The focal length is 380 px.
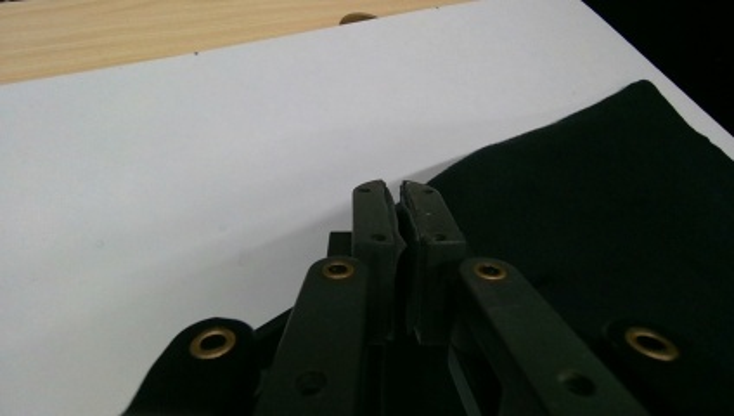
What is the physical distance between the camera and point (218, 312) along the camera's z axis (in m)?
0.169

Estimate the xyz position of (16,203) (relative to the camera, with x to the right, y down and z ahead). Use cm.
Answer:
(-16.2, -0.2, 17.2)

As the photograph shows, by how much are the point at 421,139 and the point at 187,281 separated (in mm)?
160

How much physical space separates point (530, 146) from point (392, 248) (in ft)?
0.672

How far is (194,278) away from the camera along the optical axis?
6.84 inches

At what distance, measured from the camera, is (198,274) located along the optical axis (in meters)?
0.175

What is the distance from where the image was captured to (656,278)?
0.706 feet

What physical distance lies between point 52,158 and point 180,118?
0.208 feet

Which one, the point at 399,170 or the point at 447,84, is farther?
the point at 447,84

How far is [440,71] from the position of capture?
285 mm

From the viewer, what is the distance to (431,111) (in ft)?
0.860

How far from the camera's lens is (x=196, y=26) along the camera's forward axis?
0.281 meters

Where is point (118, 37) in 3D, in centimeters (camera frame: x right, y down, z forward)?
(-17.3, -11.9, 25.9)

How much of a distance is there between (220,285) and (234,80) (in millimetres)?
133

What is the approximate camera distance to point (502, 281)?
2.83 inches

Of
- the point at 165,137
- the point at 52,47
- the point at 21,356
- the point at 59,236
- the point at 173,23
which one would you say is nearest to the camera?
the point at 21,356

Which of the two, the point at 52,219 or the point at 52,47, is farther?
the point at 52,47

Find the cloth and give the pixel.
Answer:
(605,215)
